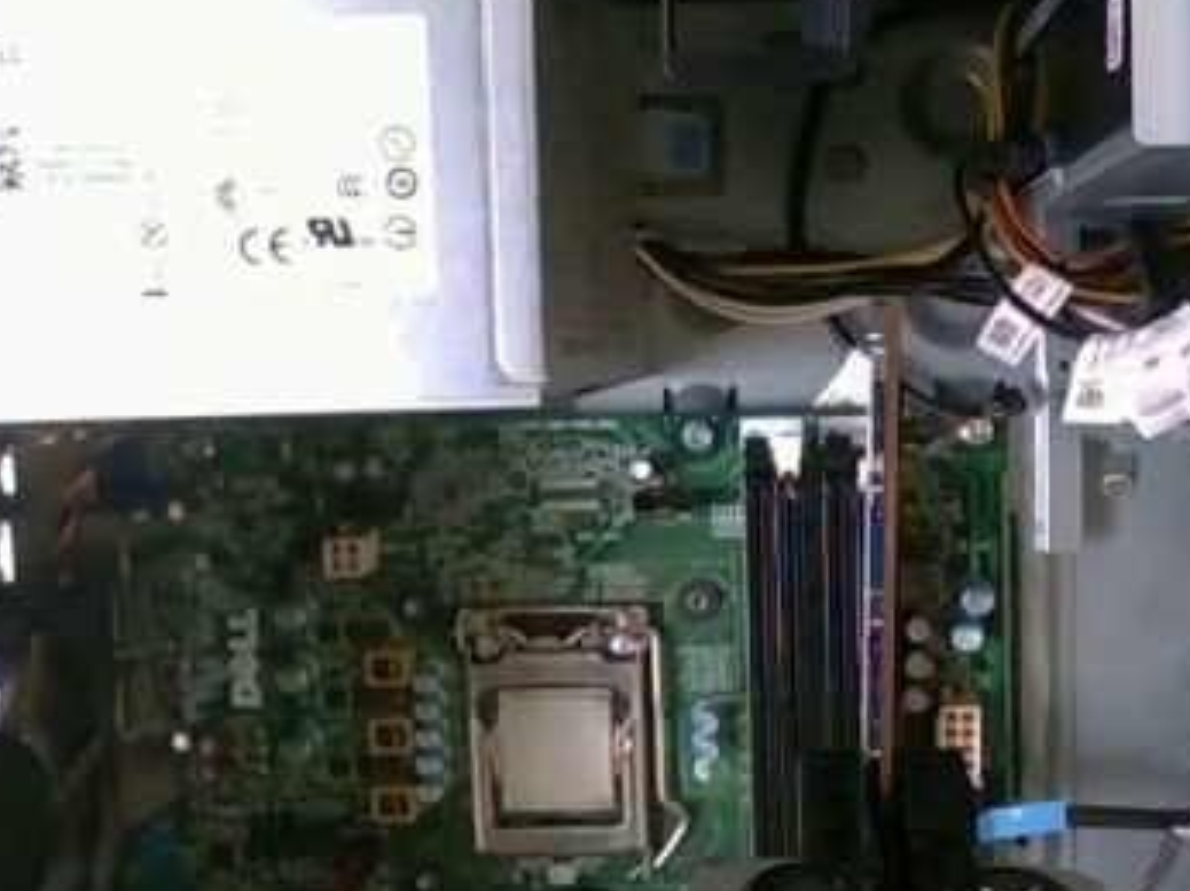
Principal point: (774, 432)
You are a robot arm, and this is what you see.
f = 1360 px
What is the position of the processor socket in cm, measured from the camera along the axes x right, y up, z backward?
(-5.6, -6.4, -35.6)
